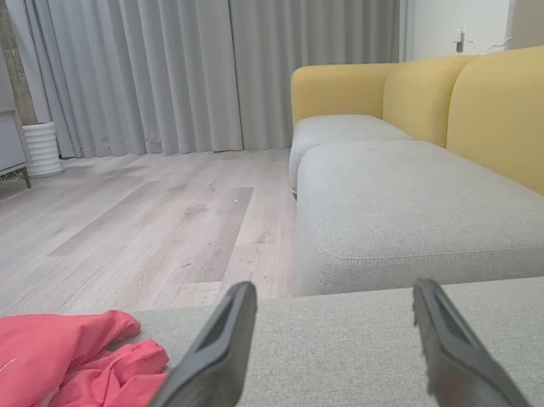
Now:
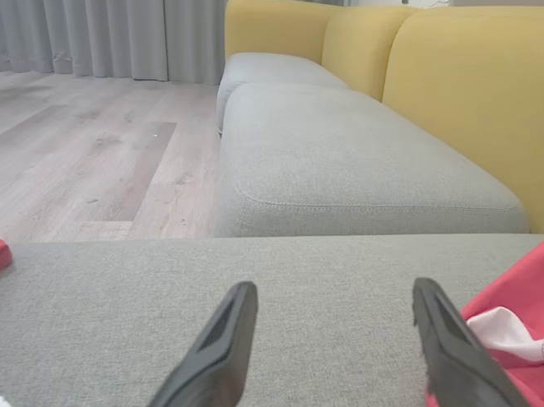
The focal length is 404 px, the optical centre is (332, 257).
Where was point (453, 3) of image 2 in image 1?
[508, 46]
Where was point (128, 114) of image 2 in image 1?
[211, 183]
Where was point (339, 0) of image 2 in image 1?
[394, 56]
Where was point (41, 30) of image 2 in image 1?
[135, 118]
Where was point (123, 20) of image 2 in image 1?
[202, 101]
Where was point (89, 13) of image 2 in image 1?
[174, 99]
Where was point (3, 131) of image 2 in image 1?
[108, 208]
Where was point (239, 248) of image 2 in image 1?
[331, 306]
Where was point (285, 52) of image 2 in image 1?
[348, 111]
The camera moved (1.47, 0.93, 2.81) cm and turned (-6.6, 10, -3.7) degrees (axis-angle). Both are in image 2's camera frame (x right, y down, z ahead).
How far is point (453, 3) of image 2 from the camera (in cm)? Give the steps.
Same point in image 1: (508, 46)
Lens distortion: too large to triangulate
Estimated depth ≈ 172.8 cm
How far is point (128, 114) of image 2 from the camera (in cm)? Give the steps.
Same point in image 1: (211, 183)
Lens distortion: small
Without the rotation = (211, 183) rotated by (6.6, -10, 3.7) degrees = (131, 115)
Disparity in x = 131 - 128 = 3 px, too small to triangulate
Estimated depth ≈ 230.5 cm
